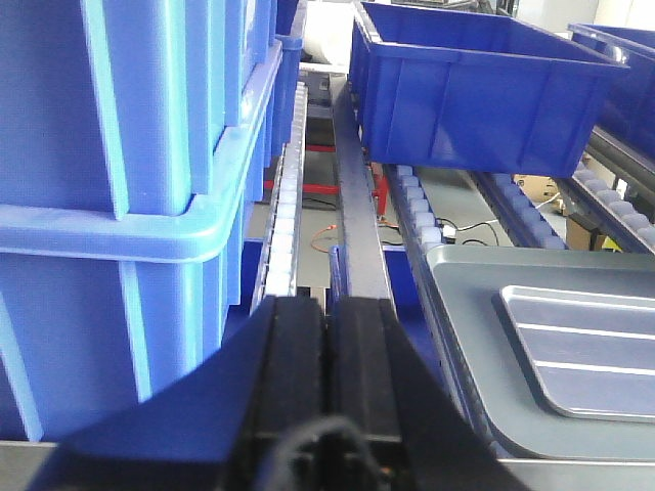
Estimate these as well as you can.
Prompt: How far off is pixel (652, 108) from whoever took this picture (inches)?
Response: 28.9

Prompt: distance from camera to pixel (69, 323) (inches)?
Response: 10.6

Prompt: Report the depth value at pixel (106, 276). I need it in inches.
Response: 10.0

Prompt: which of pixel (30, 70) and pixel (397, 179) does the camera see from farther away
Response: pixel (397, 179)

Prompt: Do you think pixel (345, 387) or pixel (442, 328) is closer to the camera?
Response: pixel (345, 387)

